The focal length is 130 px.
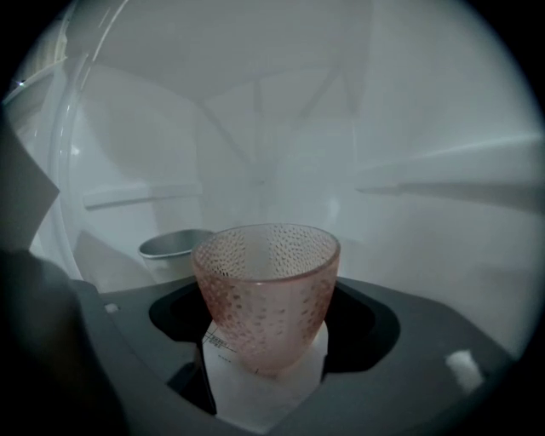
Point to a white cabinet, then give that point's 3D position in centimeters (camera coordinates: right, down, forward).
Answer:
(255, 129), at (-2.0, -10.4, 14.0)

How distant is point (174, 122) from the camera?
0.13 m

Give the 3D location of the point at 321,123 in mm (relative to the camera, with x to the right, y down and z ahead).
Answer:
(55, -99, 118)

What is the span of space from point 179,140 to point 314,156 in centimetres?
18.4

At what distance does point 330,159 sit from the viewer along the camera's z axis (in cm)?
12.5

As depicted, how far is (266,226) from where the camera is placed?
0.10 meters

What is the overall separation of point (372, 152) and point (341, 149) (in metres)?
0.03

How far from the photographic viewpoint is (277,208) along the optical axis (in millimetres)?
156

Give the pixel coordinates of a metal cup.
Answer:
(170,245)

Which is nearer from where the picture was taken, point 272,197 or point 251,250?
point 251,250

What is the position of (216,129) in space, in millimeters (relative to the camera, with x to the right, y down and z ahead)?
(-76, -117, 152)

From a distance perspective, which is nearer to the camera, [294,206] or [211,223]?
[294,206]

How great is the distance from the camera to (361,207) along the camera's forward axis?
0.407 ft

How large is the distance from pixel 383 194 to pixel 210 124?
239 mm

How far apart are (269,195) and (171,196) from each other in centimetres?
13.1

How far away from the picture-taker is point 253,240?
3.74 inches

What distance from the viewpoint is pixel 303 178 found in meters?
0.14

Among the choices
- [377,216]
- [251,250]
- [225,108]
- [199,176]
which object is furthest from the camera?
[199,176]

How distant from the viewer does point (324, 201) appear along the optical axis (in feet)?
0.45
